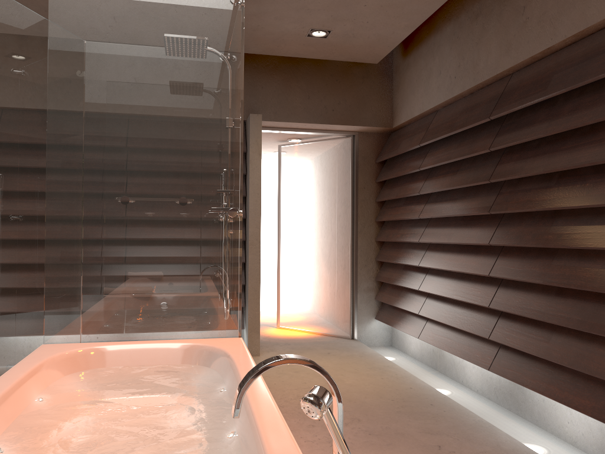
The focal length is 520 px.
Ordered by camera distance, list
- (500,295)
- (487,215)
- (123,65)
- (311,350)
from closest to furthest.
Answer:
(123,65) < (500,295) < (487,215) < (311,350)

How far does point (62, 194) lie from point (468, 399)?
2.74m

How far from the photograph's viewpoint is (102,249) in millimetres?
2443

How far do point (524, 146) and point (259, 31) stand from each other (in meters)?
2.06

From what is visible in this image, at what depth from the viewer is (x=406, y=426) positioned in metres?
2.76

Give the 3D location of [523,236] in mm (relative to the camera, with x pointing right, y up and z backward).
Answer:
(1209, -50, -2870)

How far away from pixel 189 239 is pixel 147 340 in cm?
52

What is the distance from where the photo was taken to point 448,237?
3.68 metres

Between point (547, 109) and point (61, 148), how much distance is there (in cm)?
245

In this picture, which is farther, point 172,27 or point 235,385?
point 172,27

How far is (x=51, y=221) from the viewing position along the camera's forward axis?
2.40 m

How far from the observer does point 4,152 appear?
2639 mm

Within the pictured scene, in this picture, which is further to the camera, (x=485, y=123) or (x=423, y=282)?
(x=423, y=282)

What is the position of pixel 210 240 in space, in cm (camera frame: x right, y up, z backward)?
(-45, -6, -255)

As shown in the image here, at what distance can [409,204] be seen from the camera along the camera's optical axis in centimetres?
444

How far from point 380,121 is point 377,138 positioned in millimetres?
282

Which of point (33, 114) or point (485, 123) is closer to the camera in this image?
point (33, 114)

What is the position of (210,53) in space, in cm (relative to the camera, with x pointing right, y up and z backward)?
(-45, 85, -256)

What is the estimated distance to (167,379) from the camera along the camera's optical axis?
211cm

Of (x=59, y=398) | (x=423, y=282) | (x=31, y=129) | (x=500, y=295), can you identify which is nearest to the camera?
(x=59, y=398)

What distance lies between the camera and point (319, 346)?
15.4ft

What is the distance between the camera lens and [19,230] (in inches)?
108

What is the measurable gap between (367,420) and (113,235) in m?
1.64
